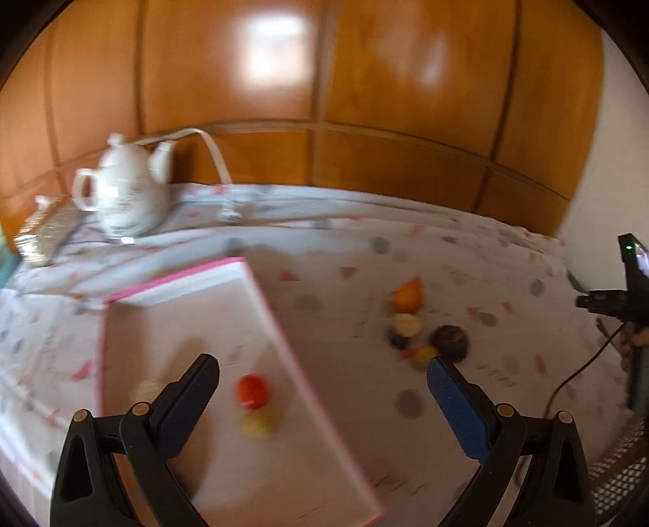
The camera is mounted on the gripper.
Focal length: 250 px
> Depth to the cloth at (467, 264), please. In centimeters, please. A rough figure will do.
37 cm
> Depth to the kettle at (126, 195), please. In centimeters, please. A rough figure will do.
30 cm
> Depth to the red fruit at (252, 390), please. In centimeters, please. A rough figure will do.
18 cm
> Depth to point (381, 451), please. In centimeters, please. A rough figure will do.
17 cm
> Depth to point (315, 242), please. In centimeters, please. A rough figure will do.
36 cm
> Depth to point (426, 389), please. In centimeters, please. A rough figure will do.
22 cm
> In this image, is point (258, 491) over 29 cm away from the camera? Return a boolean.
False
